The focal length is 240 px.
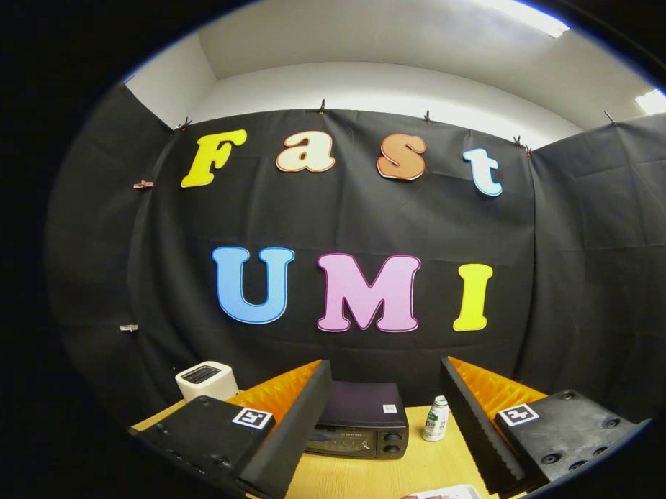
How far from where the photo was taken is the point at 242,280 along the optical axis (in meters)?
0.86

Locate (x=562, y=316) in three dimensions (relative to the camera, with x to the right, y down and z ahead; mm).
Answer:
(972, 334, 614)

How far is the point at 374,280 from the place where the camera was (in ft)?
2.68

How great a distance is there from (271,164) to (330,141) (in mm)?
271

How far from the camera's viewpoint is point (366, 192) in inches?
34.54

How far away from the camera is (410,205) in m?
0.86

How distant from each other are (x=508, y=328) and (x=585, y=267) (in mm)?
498

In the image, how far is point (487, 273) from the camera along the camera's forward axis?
0.79 metres

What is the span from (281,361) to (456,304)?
717 mm

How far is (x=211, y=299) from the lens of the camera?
855 millimetres

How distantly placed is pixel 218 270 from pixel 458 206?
1010 mm

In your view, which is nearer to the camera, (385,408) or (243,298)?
(385,408)

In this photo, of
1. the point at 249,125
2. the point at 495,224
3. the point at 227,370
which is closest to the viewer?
the point at 227,370

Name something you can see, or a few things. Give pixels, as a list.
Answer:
- small white plate (461, 495)
- table (368, 490)

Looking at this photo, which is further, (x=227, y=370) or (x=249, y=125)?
(x=249, y=125)

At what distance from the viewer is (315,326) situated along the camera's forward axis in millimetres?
807

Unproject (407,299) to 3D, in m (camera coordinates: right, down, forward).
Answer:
(0.263, 0.206, 0.795)

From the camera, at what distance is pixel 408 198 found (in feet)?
2.83
